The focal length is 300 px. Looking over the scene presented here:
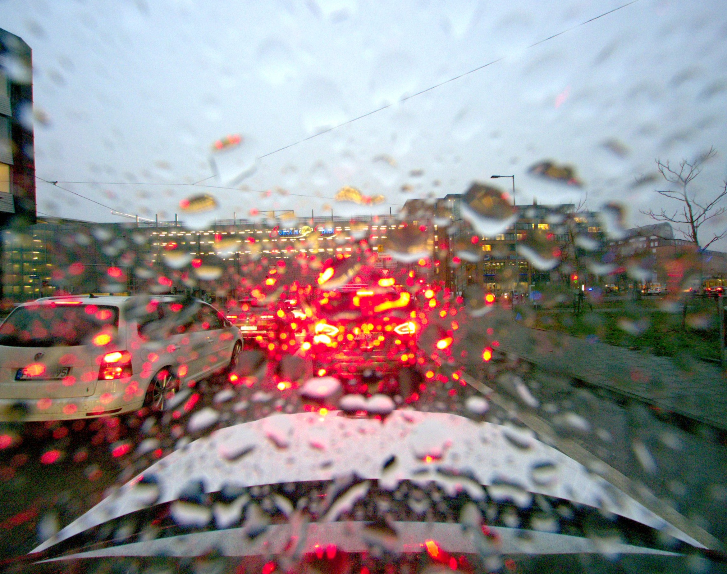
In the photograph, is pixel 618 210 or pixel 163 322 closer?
pixel 163 322

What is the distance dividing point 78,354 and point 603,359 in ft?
28.5

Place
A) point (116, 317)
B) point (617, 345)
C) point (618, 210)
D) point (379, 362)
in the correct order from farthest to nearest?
point (618, 210)
point (617, 345)
point (379, 362)
point (116, 317)

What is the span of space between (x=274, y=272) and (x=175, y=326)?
22149 mm

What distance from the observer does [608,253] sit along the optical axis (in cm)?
1471

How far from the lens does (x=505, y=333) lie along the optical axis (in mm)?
10501

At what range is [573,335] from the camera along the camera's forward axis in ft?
30.1

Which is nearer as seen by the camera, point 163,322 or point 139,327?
point 139,327

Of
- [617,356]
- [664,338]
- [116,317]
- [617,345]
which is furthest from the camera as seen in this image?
[664,338]

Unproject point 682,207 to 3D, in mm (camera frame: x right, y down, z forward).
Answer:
(9064, -2226, 8852)

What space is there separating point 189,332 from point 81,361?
4.66 feet

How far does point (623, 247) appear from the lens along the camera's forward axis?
32.8 metres

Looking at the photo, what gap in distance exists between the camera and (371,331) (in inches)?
191

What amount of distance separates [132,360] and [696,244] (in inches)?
518

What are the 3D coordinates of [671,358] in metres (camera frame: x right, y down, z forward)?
(6.11, 1.40, 6.10)

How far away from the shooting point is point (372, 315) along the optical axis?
4.85m

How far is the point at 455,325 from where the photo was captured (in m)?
13.5

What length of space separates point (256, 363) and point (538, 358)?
8016 mm

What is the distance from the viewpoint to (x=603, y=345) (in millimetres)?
7606

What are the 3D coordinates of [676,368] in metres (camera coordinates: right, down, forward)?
(5.49, 1.43, 5.39)

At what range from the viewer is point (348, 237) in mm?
27228

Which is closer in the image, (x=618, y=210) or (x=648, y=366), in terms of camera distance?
(x=648, y=366)

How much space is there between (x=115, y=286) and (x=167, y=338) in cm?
90
